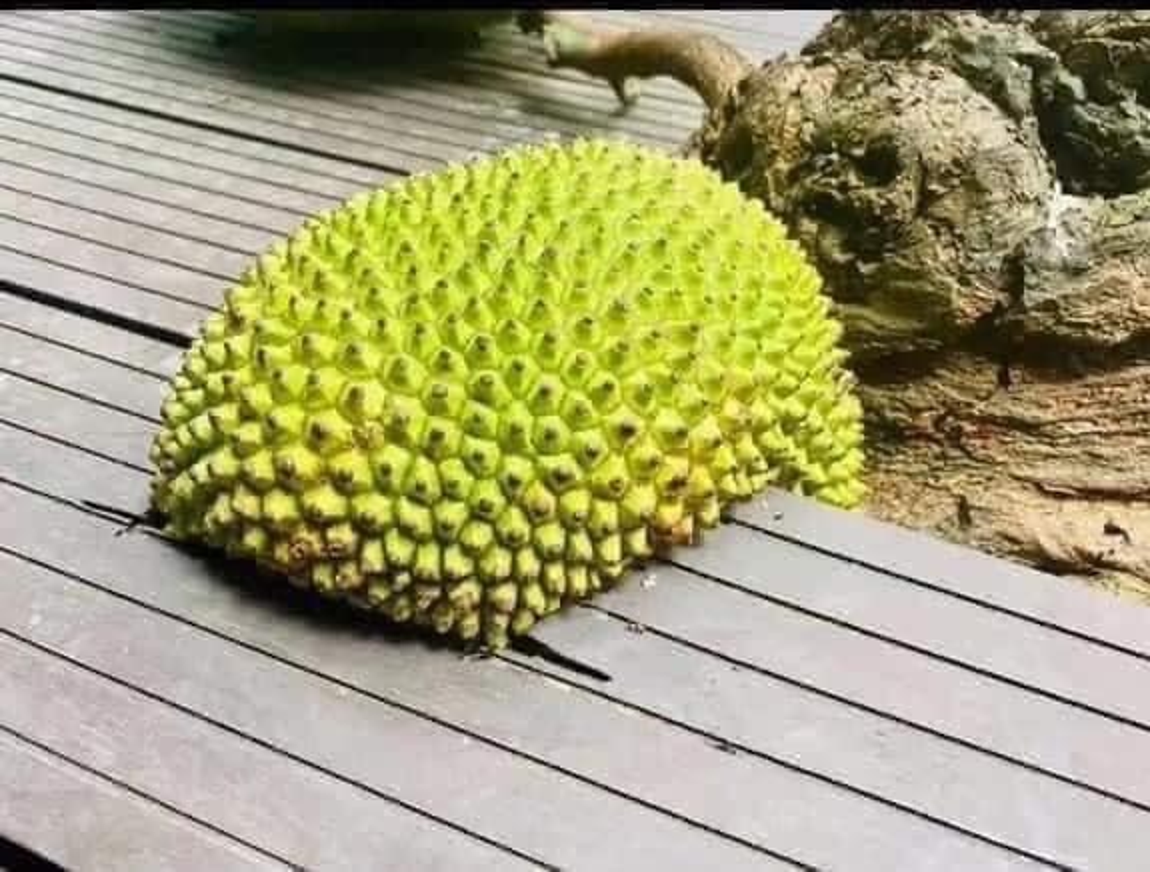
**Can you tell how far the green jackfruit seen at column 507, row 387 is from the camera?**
1.059 metres.

